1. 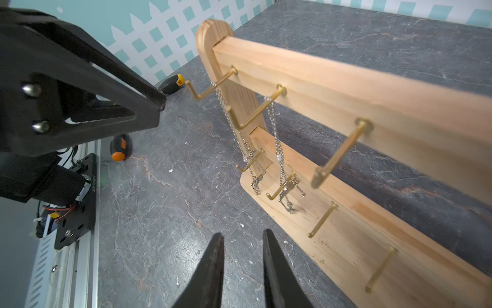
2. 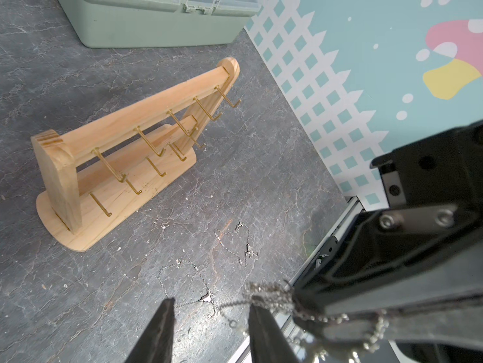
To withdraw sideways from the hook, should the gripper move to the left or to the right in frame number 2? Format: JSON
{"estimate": "right"}
